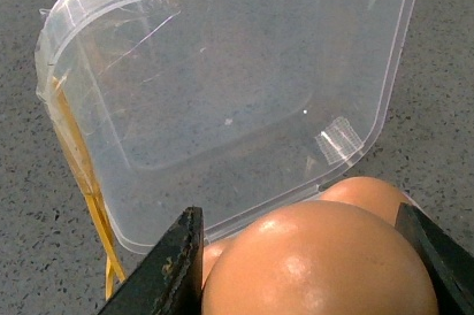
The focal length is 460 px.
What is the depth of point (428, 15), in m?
0.342
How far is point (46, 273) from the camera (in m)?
0.203
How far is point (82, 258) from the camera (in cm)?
20.8
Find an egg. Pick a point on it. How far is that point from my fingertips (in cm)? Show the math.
Where the fingertips would meet: at (288, 222), depth ≈ 10.0 cm
Egg: at (319, 298), depth ≈ 6.9 cm
Ahead = object depth - fingertip depth = 6.9 - 10.0 = -3.1 cm
Right of the fingertips ≈ 0.2 cm
Down from the fingertips ≈ 0.5 cm
Total distance = √(ahead² + right² + down²) = √((-3.1)² + 0.2² + 0.5²) = 3.1 cm
